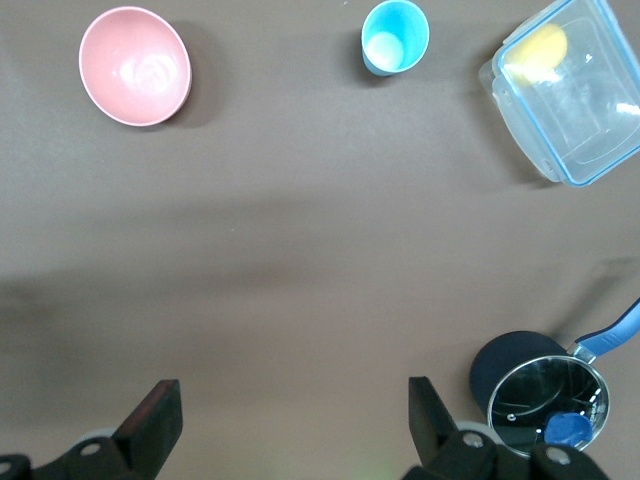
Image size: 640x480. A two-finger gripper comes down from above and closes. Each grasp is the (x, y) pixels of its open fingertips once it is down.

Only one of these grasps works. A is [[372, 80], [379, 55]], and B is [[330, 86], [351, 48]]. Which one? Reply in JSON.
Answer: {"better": "A", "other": "finger_hits_object"}

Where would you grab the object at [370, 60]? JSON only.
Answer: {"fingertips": [[367, 77], [380, 59]]}

